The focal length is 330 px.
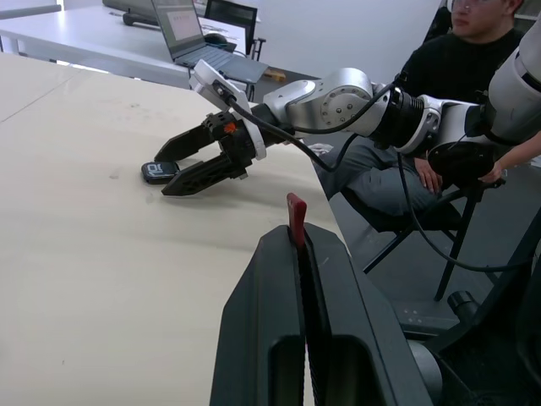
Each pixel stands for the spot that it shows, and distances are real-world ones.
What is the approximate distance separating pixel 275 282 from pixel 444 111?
1.213 feet

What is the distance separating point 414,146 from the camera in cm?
36.9

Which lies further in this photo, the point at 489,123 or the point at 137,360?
the point at 489,123

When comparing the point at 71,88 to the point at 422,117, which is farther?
the point at 71,88

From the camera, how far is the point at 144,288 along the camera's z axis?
0.789ft

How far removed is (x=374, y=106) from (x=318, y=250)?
0.307 meters

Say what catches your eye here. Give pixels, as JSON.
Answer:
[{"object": "seated person", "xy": [472, 58]}]

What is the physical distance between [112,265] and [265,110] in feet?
0.699

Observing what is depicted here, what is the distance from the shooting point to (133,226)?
29.3cm

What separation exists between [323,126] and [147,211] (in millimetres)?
199

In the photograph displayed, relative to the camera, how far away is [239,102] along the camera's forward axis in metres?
0.323

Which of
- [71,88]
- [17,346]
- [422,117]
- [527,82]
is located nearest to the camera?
[17,346]

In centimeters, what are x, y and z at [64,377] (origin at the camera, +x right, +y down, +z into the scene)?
(-11.0, 9.4, 18.2)

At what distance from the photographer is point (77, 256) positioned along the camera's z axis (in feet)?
0.823

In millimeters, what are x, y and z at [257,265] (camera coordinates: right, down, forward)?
(-2, 13, 74)

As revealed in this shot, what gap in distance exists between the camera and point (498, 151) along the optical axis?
332 mm

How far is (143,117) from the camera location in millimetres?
492

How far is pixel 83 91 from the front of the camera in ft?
1.698
